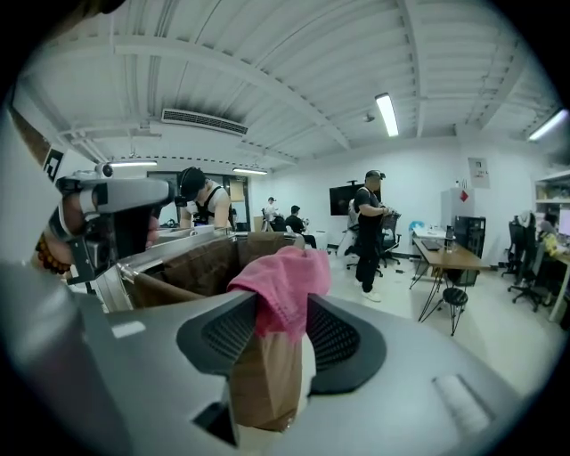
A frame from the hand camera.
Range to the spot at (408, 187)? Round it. 86 inches.
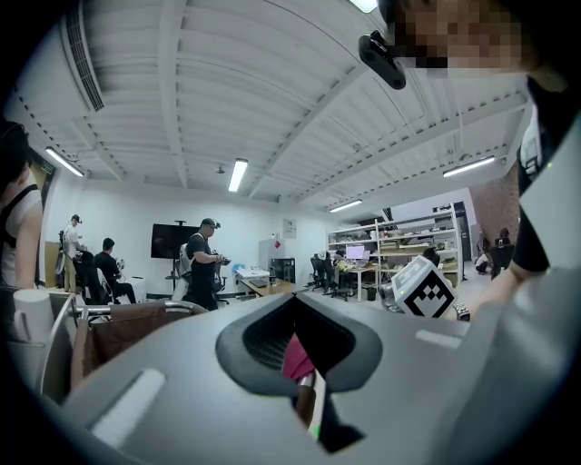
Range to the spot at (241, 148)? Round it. 87 inches.
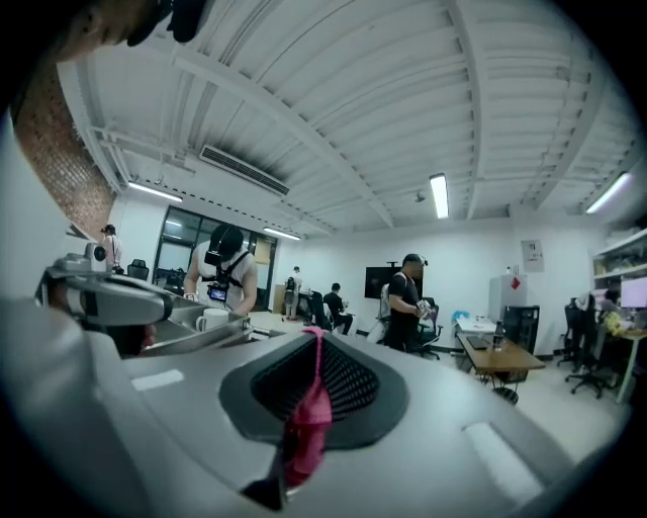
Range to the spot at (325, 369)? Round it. 4 inches.
